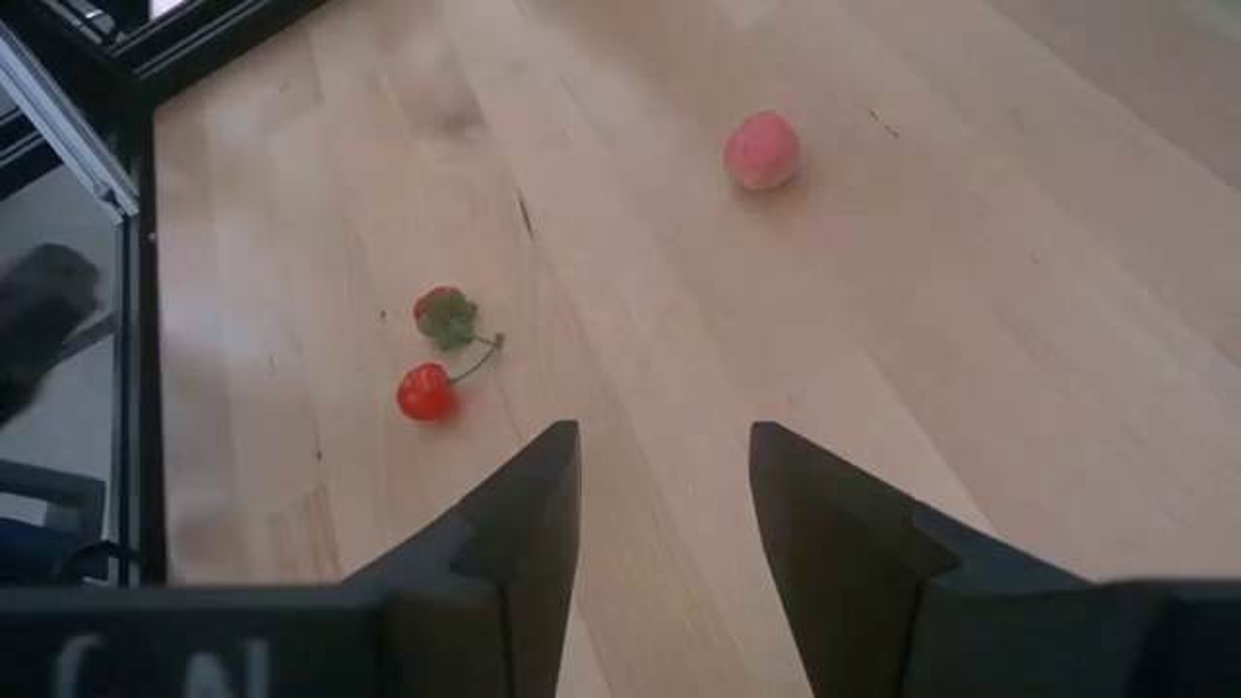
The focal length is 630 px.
What's the pink berry at <764, 144>'s width?
[A] 3.1 cm [B] 1.5 cm

A

